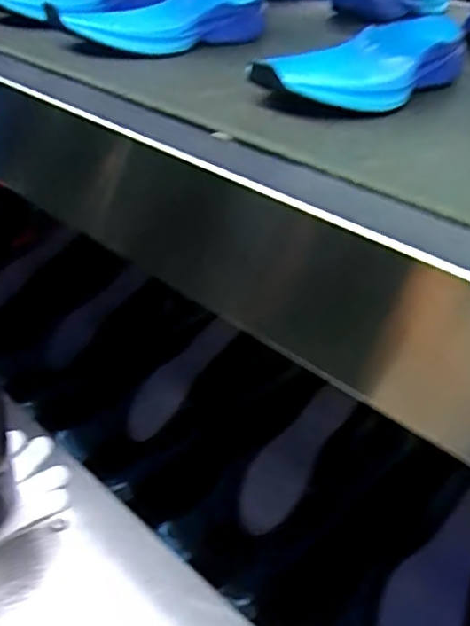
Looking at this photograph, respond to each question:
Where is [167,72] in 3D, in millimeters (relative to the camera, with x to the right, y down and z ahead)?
(-69, -244, 615)

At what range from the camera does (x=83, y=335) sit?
3.004 ft

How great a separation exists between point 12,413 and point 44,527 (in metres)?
0.20

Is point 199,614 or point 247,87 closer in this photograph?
point 247,87

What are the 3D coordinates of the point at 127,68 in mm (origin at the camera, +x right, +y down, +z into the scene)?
(-105, -237, 589)

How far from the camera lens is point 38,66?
19.73 inches

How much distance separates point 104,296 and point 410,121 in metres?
0.62

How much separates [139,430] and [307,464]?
0.23 m

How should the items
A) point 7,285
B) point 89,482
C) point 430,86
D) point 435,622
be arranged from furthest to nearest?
1. point 7,285
2. point 89,482
3. point 435,622
4. point 430,86

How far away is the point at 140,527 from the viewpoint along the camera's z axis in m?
0.63

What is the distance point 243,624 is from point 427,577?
0.20m

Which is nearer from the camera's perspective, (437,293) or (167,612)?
(167,612)

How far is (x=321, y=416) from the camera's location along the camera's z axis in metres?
0.77

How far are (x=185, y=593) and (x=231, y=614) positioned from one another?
0.152ft

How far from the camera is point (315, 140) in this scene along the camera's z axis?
0.42m

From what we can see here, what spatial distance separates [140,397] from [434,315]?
0.40m

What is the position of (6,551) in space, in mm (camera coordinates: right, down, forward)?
(-228, 238, 608)

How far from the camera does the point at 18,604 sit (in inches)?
22.32

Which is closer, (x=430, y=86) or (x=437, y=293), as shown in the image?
(x=430, y=86)

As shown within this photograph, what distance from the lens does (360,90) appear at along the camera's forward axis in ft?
1.51

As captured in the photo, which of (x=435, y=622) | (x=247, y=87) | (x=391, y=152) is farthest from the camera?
(x=435, y=622)

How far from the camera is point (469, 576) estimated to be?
2.053 ft

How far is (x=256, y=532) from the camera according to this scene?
27.19 inches
